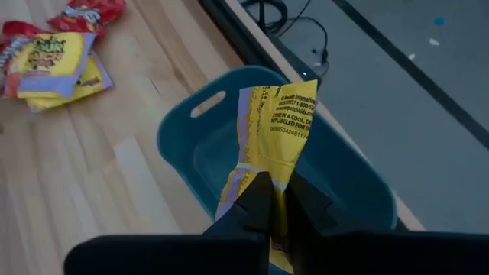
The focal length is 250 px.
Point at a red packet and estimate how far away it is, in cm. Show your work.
Pixel: (84, 17)
Edge pixels: (56, 17), (118, 17)
Span in pixels = 118 − 56 = 62 px
Real span ≈ 6.6 cm
Distance from the camera = focal length × real span / span in pixels = 250 × 6.6 / 62 = 26.6 cm
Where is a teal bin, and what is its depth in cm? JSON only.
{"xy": [197, 140], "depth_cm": 21.0}
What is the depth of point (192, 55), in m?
0.271
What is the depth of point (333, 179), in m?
0.194
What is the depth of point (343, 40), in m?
1.347
